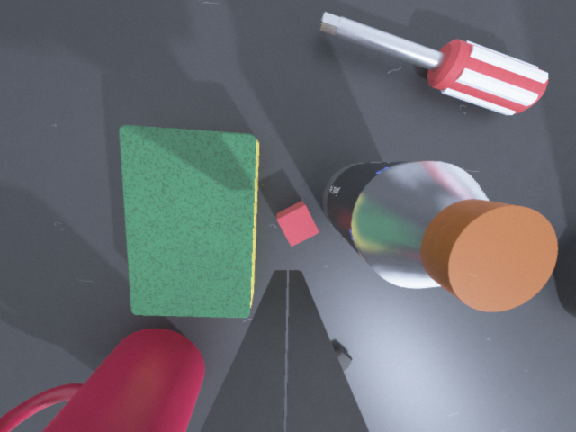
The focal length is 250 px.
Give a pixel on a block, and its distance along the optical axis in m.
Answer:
(297, 223), 0.161 m

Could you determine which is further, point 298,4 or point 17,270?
point 17,270

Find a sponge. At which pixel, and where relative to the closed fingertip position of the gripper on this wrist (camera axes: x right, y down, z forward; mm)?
(190, 220), offset (-57, -24, 27)

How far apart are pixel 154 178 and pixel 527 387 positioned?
13.68 inches

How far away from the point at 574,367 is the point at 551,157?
0.19 metres

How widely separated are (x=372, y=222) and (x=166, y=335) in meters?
0.18

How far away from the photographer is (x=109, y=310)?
18.8cm

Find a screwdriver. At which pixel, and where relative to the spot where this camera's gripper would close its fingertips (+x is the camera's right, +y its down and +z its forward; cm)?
[454,67], offset (9.5, -11.2, 2.3)

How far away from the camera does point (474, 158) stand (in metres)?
0.18

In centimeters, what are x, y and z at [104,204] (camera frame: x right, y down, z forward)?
(-12.7, -0.8, 17.2)

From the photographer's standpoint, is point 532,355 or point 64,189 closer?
point 64,189

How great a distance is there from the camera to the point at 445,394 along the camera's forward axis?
219 mm

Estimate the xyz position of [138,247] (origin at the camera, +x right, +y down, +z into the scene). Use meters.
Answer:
(-0.089, 0.019, 0.148)

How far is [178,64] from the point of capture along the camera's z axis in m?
0.16

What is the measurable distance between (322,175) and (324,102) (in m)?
0.05

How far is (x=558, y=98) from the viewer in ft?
0.57

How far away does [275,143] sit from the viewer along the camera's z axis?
0.17 metres

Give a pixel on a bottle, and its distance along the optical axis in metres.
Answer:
(441,232), 0.071 metres

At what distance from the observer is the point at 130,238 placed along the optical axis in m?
0.15

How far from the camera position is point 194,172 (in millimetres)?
141

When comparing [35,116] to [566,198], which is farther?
[566,198]
